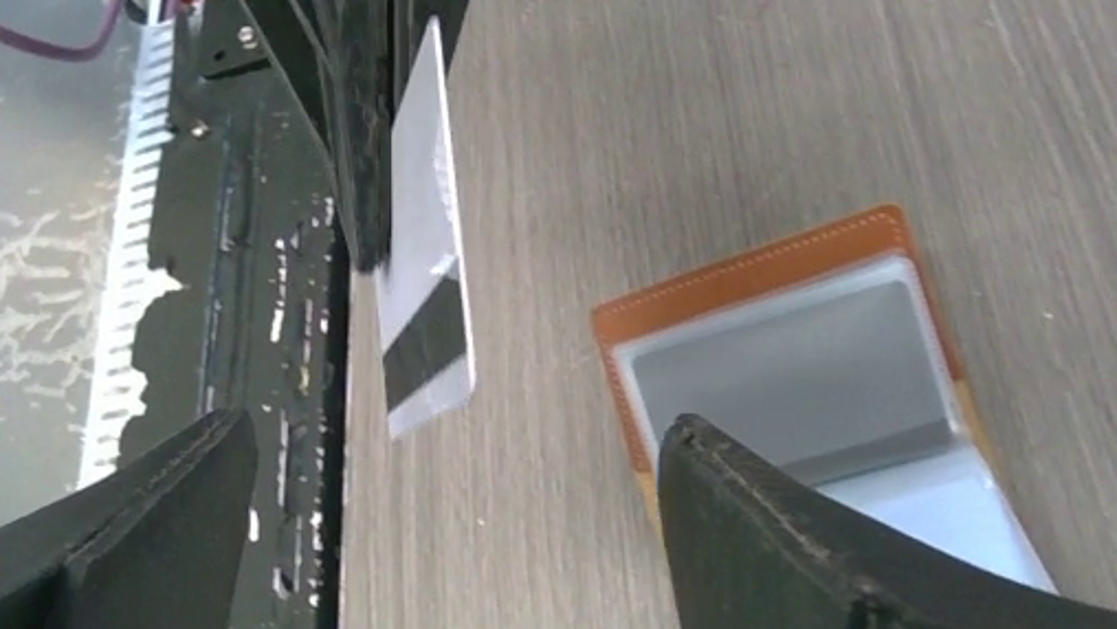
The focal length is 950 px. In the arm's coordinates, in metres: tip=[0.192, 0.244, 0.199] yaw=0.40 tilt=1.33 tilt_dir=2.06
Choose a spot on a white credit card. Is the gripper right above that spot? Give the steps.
White credit card: pixel (423, 309)
Spot straight below the gripper: (664, 605)
Offset right in the picture ≈ -0.002 m
Offset up in the picture ≈ 0.018 m
Picture right, in the arm's axes = (cos(yaw), sin(yaw)) = (cos(0.40), sin(0.40)) = (0.921, 0.389)
Picture up, in the arm's axes = (-sin(yaw), cos(yaw)) = (-0.389, 0.921)
Move = offset right × picture right + offset up × picture up = -0.002 × (0.921, 0.389) + 0.018 × (-0.389, 0.921) = (-0.009, 0.016) m
Target = tip + move = (0.192, 0.244) + (-0.009, 0.016) = (0.183, 0.260) m
Length of the move = √((-0.009)² + 0.016²) = 0.018 m
Lined up (within 0.02 m)? 0.018 < 0.02, so yes
